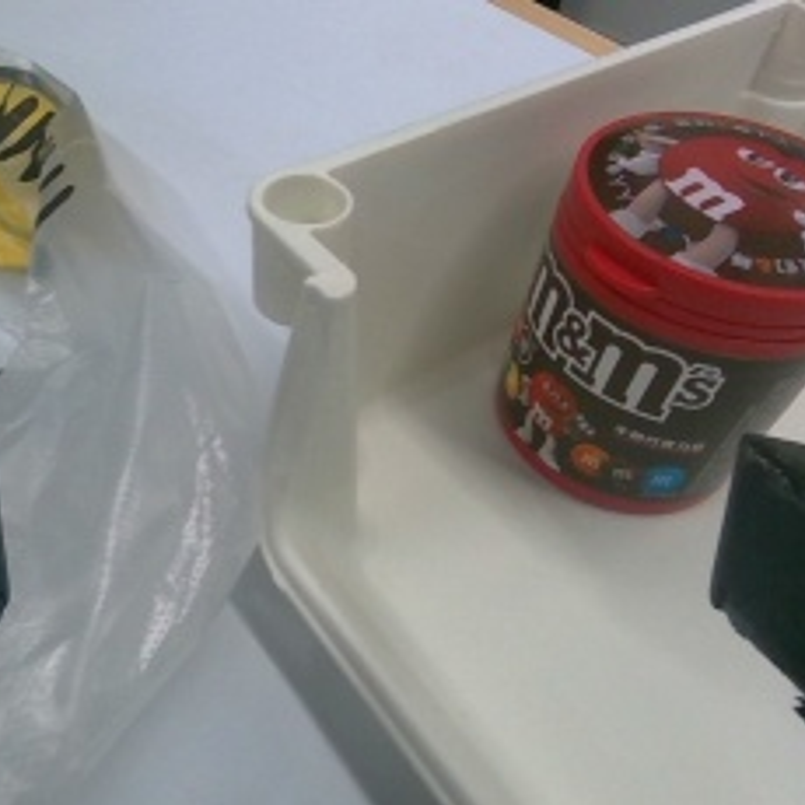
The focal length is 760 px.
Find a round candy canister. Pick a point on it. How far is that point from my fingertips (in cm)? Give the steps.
Where the fingertips would meet: pixel (352, 463), depth ≈ 11.2 cm
Round candy canister: pixel (729, 243), depth ≈ 14.2 cm
Ahead = object depth − fingertip depth = 14.2 − 11.2 = 3.0 cm
Right of the fingertips ≈ 7.3 cm
Down from the fingertips ≈ -3.9 cm
Straight-line distance = √(ahead² + right² + down²) = √(3.0² + 7.3² + (-3.9)²) = 8.8 cm
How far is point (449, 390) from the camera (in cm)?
21.5
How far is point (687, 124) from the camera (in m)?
0.169
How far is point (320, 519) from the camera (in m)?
0.165
